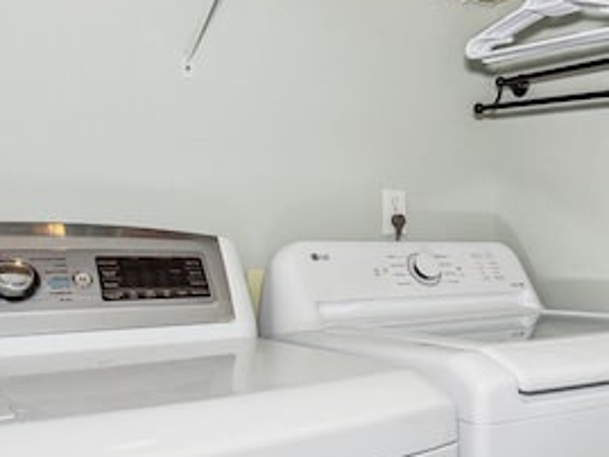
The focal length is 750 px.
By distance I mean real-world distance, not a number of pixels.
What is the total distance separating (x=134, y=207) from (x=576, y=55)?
43.7 inches

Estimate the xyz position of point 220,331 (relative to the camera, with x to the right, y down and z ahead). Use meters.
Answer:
(-0.14, 0.18, 1.35)

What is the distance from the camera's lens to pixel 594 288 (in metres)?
1.76

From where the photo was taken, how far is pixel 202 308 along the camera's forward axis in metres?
1.36

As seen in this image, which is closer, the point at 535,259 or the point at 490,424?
the point at 490,424

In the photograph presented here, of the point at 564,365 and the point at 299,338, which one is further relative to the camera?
the point at 299,338

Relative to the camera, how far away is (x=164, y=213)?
155 centimetres

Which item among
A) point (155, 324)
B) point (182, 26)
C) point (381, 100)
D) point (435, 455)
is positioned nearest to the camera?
point (435, 455)

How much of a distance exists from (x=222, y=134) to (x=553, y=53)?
2.67ft

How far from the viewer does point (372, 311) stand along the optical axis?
1.51m

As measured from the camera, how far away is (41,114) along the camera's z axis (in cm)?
143

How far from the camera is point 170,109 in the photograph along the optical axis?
5.13ft

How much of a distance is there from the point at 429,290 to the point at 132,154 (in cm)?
67

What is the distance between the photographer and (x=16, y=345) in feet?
3.80

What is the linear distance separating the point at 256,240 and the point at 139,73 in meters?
0.42

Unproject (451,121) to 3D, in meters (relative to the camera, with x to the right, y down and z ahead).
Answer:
(0.40, -0.29, 2.00)

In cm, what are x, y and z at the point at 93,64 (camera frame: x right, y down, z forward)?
(-39, -31, 148)

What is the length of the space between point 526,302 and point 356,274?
0.47 meters

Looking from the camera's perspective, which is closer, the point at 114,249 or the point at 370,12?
the point at 114,249

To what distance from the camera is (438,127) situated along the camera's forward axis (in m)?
1.97

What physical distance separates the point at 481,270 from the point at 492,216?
376 mm

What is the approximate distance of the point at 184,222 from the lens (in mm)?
1574

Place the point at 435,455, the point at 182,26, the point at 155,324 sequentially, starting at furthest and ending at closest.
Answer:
the point at 182,26, the point at 155,324, the point at 435,455
